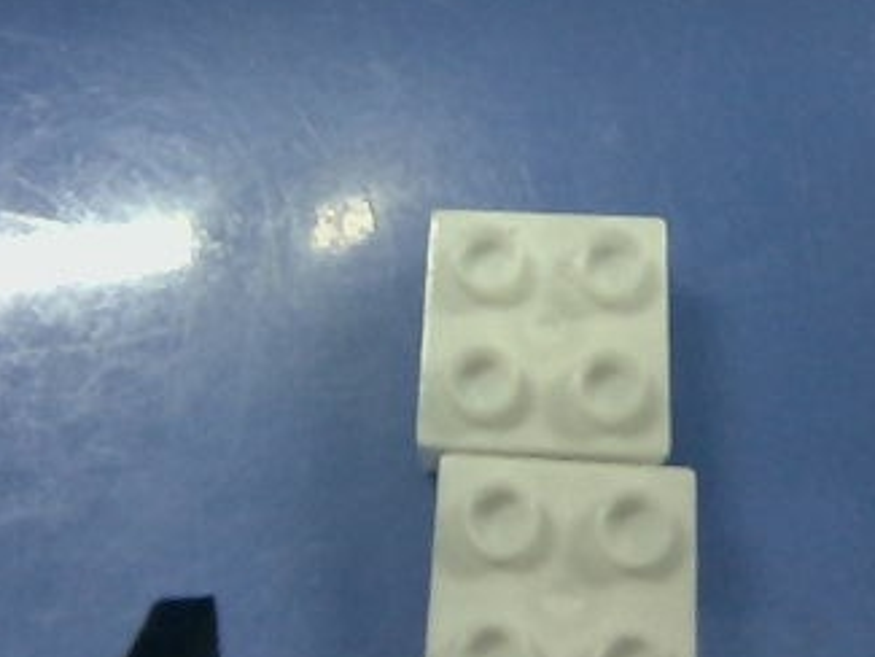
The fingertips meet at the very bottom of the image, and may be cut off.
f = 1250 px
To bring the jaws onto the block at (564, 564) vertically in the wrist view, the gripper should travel 0.5 inches up.
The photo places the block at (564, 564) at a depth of 5.9 inches.
